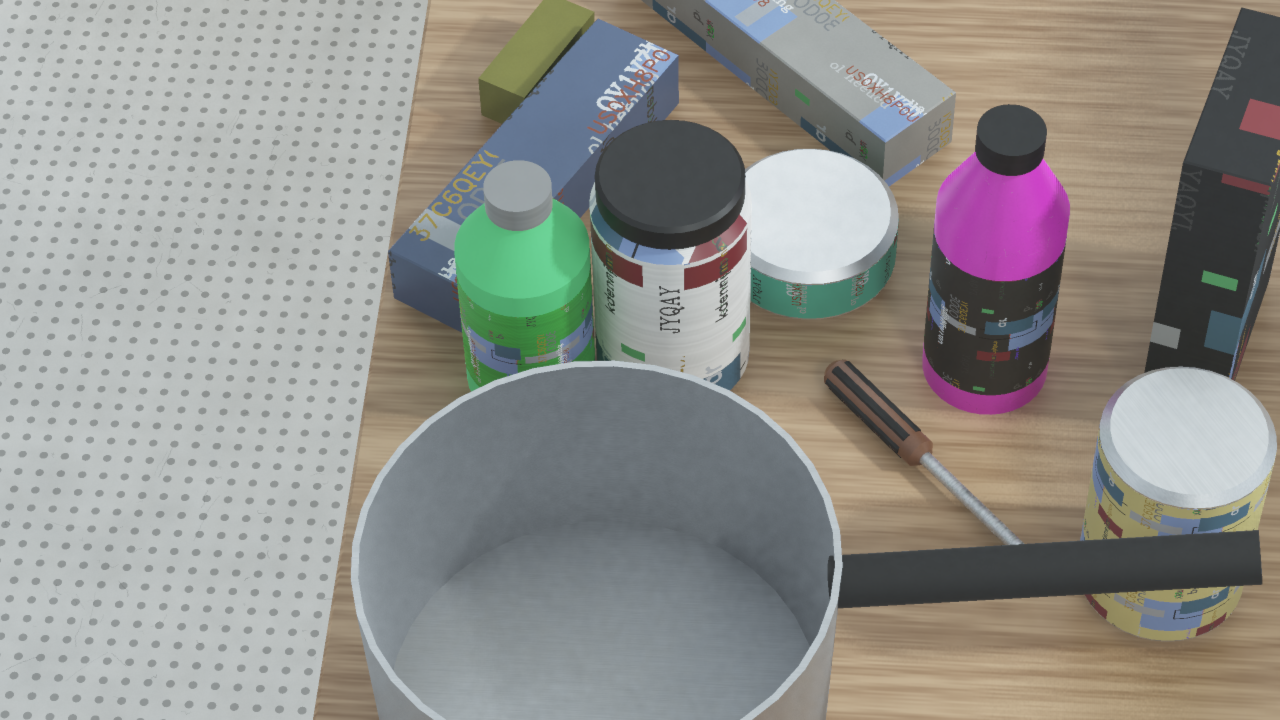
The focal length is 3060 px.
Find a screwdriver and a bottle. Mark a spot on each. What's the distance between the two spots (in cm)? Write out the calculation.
Screwdriver: at (904, 437), depth ~ 140.1 cm
Bottle: at (522, 278), depth ~ 135.3 cm
Offset across the image ~ 18.7 cm
Depth offset = 140.1 - 135.3 = 4.8 cm
Distance = sqrt(offset across the image**2 + depth offset**2) = sqrt(18.7**2 + 4.8**2) = 19.3 cm
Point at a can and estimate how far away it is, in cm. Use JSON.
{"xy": [1177, 484], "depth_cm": 126.7}
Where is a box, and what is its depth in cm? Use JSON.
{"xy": [1225, 211], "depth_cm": 130.2}
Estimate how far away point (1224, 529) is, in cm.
128.1
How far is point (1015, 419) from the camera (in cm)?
142.6
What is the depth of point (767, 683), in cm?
133.5
